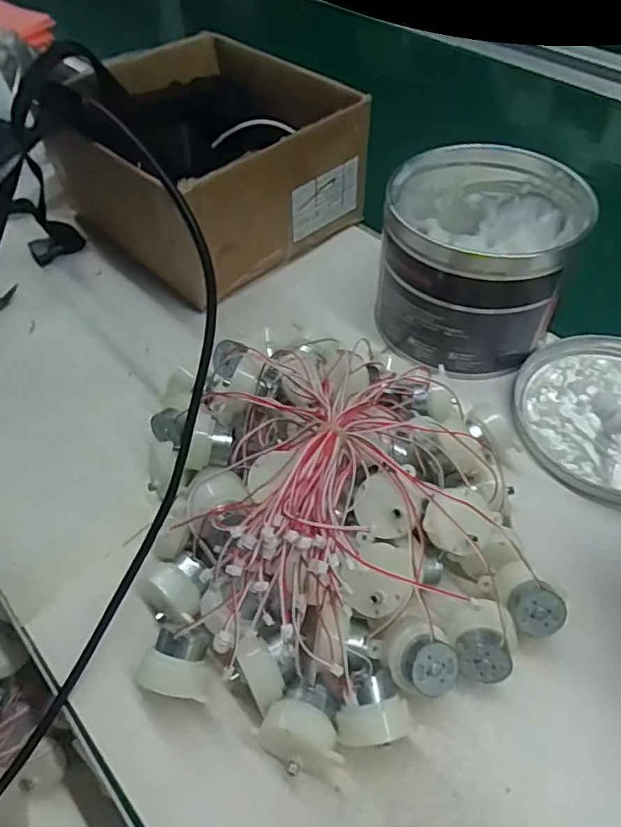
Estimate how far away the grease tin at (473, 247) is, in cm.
39.5
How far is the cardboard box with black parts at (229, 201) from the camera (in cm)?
48.4
